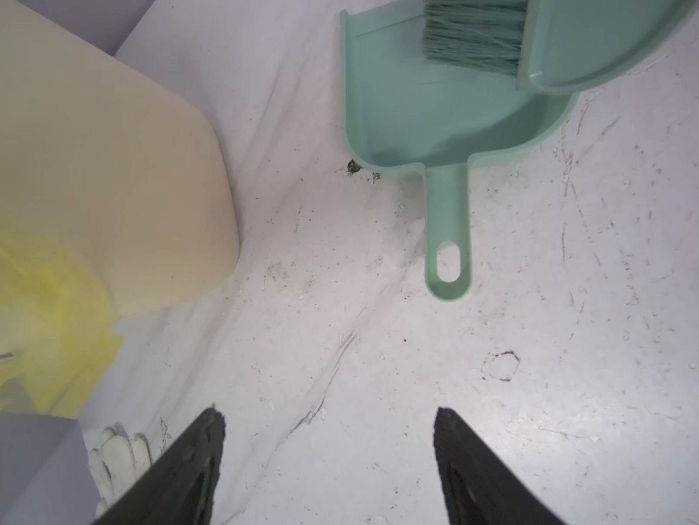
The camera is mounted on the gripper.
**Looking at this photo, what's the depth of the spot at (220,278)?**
268 millimetres.

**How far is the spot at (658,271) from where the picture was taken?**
182 millimetres.

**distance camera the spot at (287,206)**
264 millimetres.

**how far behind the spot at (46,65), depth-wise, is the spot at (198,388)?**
166 millimetres.

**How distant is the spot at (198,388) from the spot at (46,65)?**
284 millimetres.

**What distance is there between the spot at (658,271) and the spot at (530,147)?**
99 millimetres.

